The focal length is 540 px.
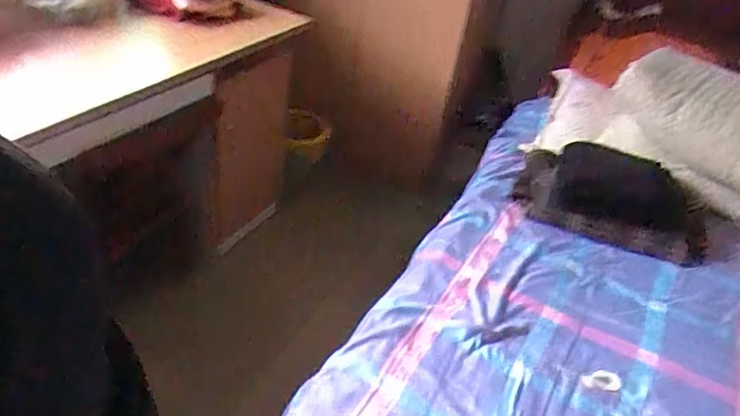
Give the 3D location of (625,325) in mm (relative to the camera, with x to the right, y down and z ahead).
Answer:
(549, 252, 1171)

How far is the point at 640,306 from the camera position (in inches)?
47.62

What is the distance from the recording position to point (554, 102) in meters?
1.90

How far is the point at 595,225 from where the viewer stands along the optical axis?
141.0 cm

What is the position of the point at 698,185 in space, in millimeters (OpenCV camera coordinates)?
(871, -59, 1444)

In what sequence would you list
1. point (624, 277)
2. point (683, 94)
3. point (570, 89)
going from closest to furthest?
point (624, 277), point (683, 94), point (570, 89)

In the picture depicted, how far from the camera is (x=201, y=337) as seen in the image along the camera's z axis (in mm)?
1513

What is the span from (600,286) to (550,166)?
1.304 ft

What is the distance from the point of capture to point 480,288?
1.21 meters

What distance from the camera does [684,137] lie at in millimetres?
1457

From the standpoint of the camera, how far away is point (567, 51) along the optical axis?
1852 mm

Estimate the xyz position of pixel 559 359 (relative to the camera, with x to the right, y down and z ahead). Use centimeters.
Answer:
(37.7, 30.2, 108.6)

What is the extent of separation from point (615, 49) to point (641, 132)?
0.39 metres

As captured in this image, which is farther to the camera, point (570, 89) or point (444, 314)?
point (570, 89)

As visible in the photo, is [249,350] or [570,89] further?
[570,89]

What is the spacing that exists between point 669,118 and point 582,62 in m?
0.46

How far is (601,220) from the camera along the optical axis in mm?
1420

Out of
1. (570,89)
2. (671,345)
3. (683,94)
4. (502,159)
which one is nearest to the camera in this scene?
(671,345)

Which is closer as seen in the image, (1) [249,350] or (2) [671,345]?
(2) [671,345]

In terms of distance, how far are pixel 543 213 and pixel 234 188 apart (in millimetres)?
862

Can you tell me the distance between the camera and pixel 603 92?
66.90 inches

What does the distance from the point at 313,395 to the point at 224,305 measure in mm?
633

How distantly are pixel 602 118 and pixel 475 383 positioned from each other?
95.4 centimetres
